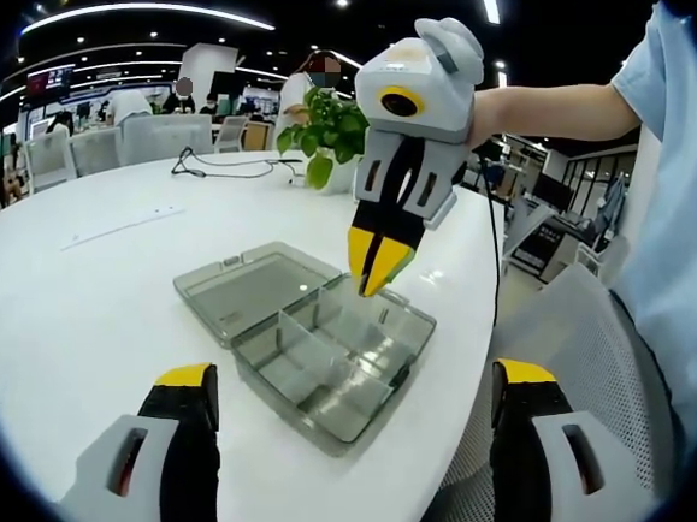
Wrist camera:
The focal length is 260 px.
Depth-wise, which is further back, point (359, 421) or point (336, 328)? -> point (336, 328)
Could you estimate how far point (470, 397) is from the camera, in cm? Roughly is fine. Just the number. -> 21
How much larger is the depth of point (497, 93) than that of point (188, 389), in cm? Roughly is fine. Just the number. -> 10
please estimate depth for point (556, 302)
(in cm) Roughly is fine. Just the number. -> 24
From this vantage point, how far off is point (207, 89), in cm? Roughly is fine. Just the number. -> 364
